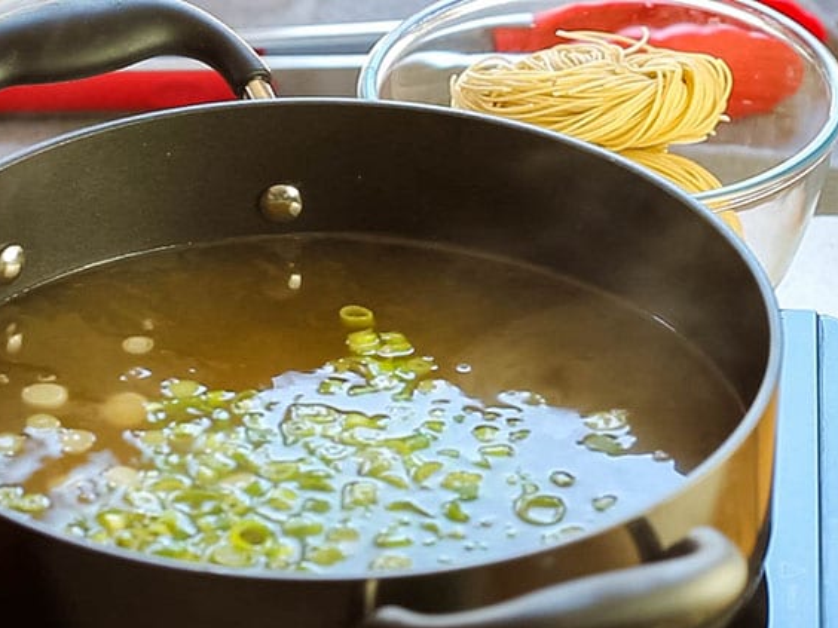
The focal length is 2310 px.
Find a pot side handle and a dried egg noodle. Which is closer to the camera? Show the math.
Pot side handle: at (581, 610), depth ~ 54.3 cm
Dried egg noodle: at (611, 98), depth ~ 92.9 cm
Depths: 54.3 < 92.9
Closer: pot side handle
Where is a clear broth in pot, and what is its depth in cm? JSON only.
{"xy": [315, 403], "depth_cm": 72.5}
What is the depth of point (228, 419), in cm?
71.7
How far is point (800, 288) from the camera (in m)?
0.994
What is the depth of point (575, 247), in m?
0.783
